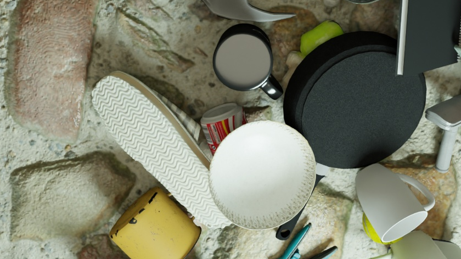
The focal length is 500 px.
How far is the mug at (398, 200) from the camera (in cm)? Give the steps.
Opposite edges: (371, 164), (413, 230)
Real span across the line of sight ≈ 10.9 cm
Span in the image = √((413 − 371)² + (230 − 164)²) = 78 px
Distance = focal length × real span ÷ span in the image = 500 × 10.9 ÷ 78 = 69.9 cm
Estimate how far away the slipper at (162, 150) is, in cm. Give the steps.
Opposite edges: (95, 86), (231, 223)
Real span across the line of sight ≈ 27.5 cm
Span in the image = √((231 − 95)² + (223 − 86)²) = 193 px
Distance = focal length × real span ÷ span in the image = 500 × 27.5 ÷ 193 = 71.2 cm
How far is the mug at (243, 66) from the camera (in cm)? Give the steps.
Opposite edges: (246, 23), (246, 91)
Real span across the line of sight ≈ 9.2 cm
Span in the image = 91 − 23 = 68 px
Distance = focal length × real span ÷ span in the image = 500 × 9.2 ÷ 68 = 67.6 cm
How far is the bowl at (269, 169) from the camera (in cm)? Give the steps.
Opposite edges: (261, 120), (261, 230)
Real span across the line of sight ≈ 14.6 cm
Span in the image = 230 − 120 = 110 px
Distance = focal length × real span ÷ span in the image = 500 × 14.6 ÷ 110 = 66.4 cm
